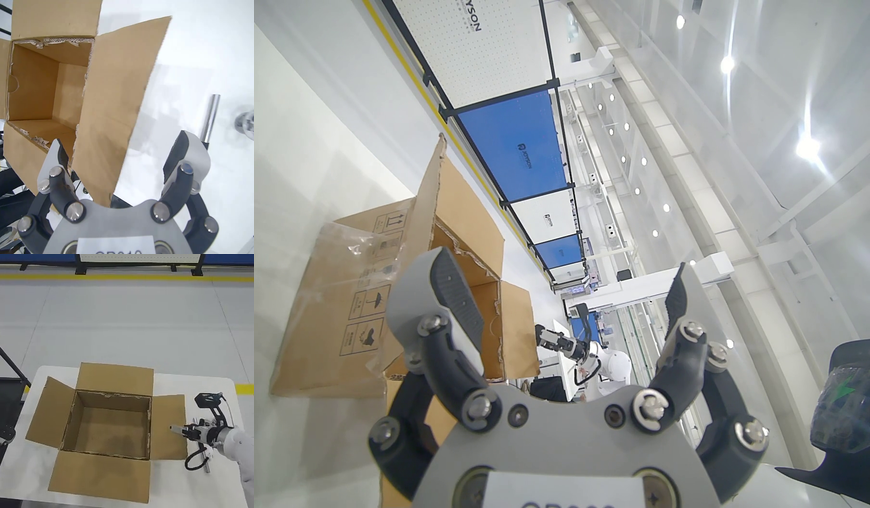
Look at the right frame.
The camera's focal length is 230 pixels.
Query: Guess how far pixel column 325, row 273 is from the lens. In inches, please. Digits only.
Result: 10.8
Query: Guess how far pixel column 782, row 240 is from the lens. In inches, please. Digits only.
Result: 156.8
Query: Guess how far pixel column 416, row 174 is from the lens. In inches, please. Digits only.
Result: 61.8
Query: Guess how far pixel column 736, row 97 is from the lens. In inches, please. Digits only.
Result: 158.2
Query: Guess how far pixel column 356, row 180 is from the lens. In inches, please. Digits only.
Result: 15.8
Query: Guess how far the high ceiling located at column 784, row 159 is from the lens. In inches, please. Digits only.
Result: 139.5
